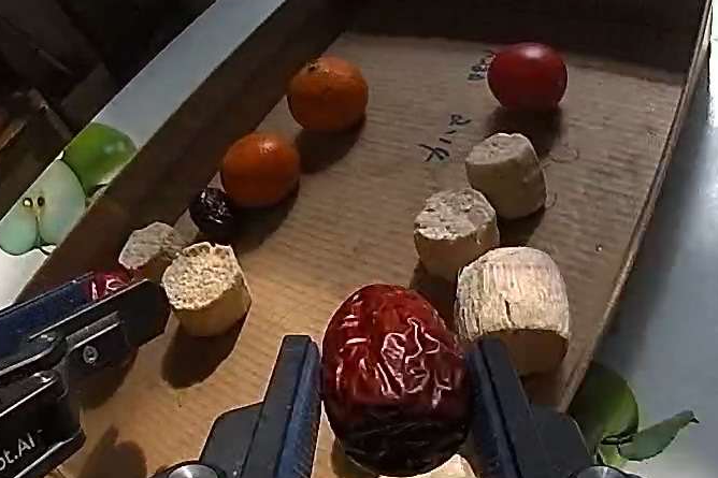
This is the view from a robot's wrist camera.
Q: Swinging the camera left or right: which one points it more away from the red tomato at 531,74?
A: left
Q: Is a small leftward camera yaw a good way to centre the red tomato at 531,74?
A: no
